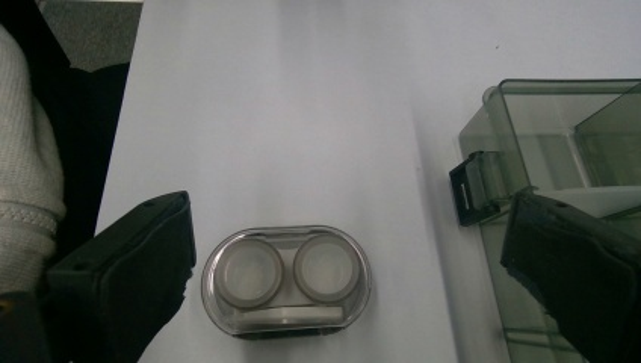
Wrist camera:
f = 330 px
Taking depth into account, pixel (153, 226) and pixel (46, 108) are 24.4 centimeters apart.
The camera depth at pixel (541, 297) is 7.8 centimeters.
Of pixel (481, 209) and pixel (46, 108), the camera is closer to pixel (481, 209).
Pixel (322, 271) is farther from the camera than pixel (153, 226) by 5.6 centimeters.
The real-world distance between pixel (564, 167) and pixel (481, 209) is approximately 7.1 centimeters.
